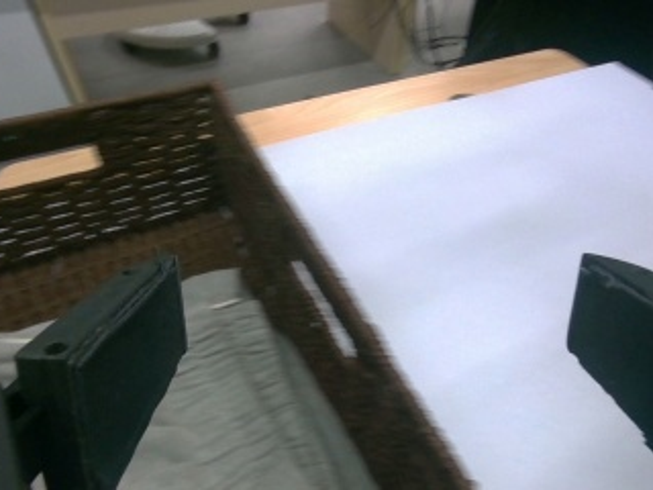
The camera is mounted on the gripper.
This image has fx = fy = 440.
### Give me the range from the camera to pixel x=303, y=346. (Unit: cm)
28.2 cm

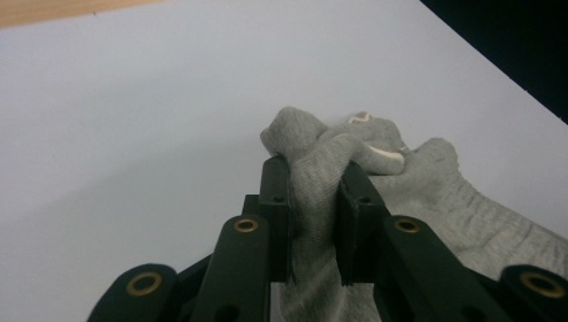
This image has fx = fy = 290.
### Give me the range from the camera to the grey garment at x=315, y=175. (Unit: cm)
9.2 cm

